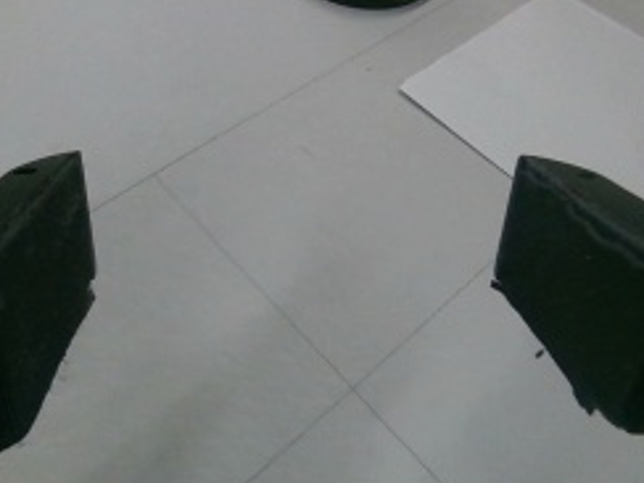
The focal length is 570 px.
**Question:** Roughly how far is the spot at pixel (154, 246) from the spot at pixel (291, 273) in the actual scene?
A) 9mm
B) 42mm
C) 19mm
**Answer:** B

**Question:** Find the real distance, not the image one, between the spot at pixel (270, 450) and the spot at pixel (151, 481).
A) 57mm
B) 30mm
**Answer:** B

**Question:** Judging from the image, how far is the spot at pixel (35, 452) from the spot at pixel (434, 32)?
A) 210mm
B) 107mm
C) 54mm
D) 28mm
**Answer:** A

**Question:** please estimate depth for the spot at pixel (434, 32)
A) 524mm
B) 111mm
C) 241mm
D) 51mm
**Answer:** C

